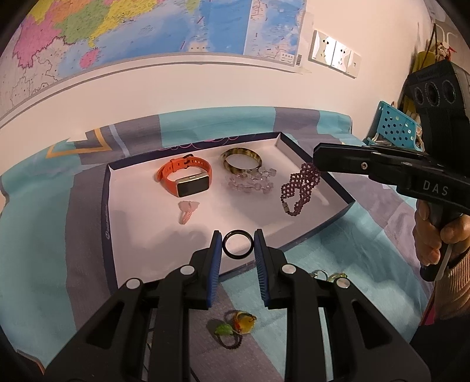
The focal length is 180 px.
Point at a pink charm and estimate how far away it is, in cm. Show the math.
Location: (188, 210)
Opposite edges: (188, 200), (188, 220)
Size in pixels = 220 - 200 = 20 px
Actual size ~ 2.3 cm
Distance = focal length * actual size / size in pixels = 180 * 2.3 / 20 = 20.7 cm
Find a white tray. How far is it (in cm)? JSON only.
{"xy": [141, 250], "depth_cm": 15.9}
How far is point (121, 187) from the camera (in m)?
0.210
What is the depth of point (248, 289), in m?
0.151
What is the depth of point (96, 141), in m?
0.236
